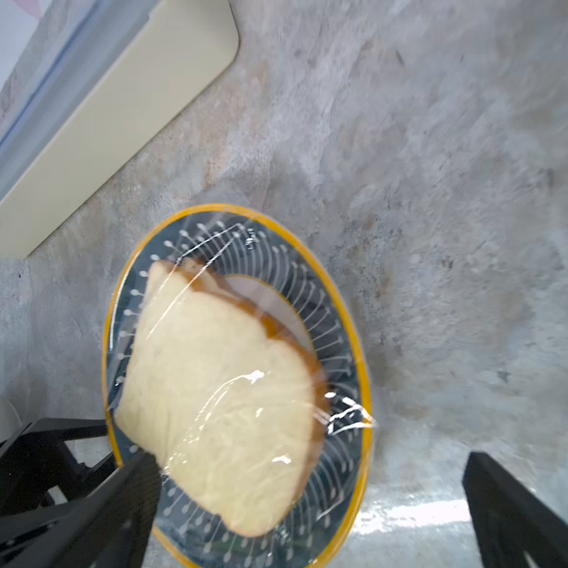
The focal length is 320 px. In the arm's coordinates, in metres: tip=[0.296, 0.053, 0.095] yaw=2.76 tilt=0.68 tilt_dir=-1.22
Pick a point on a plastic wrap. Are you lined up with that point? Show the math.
Plastic wrap: at (237, 389)
Where the gripper would land if lowered straight down: (399, 391)
Gap right in the image: about -0.068 m
Gap up in the image: about 0.005 m
Image right, in the arm's axes = (cos(yaw), sin(yaw)) = (cos(2.76), sin(2.76)) = (-0.928, 0.372)
Image up, in the arm's axes = (-sin(yaw), cos(yaw)) = (-0.372, -0.928)
Move = gap right * image right + gap up * image up = -0.068 * (-0.928, 0.372) + 0.005 * (-0.372, -0.928) = (0.061, -0.030) m
Goal = tip + move = (0.296, 0.053) + (0.061, -0.030) = (0.357, 0.023) m
Length of the move = sqrt(0.061^2 + (-0.030)^2) = 0.068 m
Lined up (within 0.02 m)? 0.068 >= 0.02, so no
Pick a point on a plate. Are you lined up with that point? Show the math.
Plate: at (316, 526)
Where the gripper would land if lowered straight down: (399, 391)
Gap right in the image: about -0.027 m
Gap up in the image: about -0.049 m
Image right, in the arm's axes = (cos(yaw), sin(yaw)) = (cos(2.76), sin(2.76)) = (-0.928, 0.372)
Image up, in the arm's axes = (-sin(yaw), cos(yaw)) = (-0.372, -0.928)
Move = gap right * image right + gap up * image up = -0.027 * (-0.928, 0.372) + (-0.049) * (-0.372, -0.928) = (0.043, 0.035) m
Goal = tip + move = (0.296, 0.053) + (0.043, 0.035) = (0.339, 0.088) m
Length of the move = sqrt(0.043^2 + 0.035^2) = 0.055 m
Lined up (within 0.02 m)? 0.055 >= 0.02, so no
